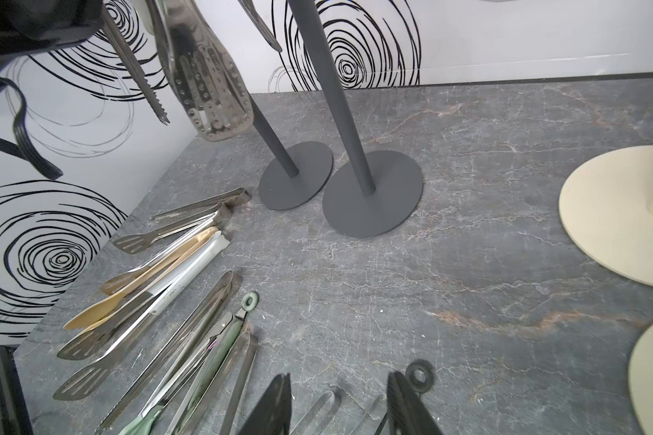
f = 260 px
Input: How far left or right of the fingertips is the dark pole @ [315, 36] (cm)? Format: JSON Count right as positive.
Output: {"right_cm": -2.0}
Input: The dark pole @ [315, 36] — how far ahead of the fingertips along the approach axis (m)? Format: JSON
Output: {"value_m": 0.195}
